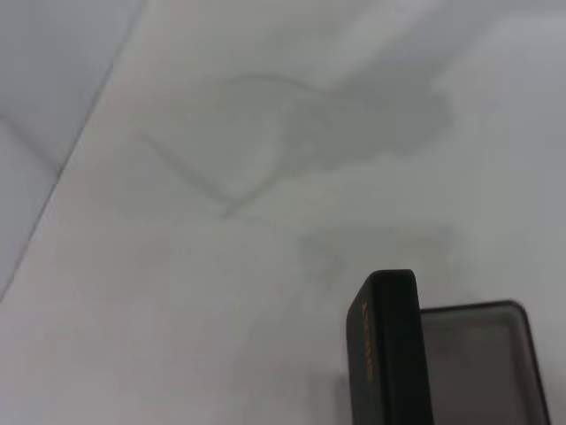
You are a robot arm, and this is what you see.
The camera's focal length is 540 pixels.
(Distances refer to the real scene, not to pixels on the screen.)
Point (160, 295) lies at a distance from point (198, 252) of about 1.6 inches.
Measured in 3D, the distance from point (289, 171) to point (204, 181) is 2.8 inches.
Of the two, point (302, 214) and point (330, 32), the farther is point (330, 32).
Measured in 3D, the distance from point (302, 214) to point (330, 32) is 7.4 inches.
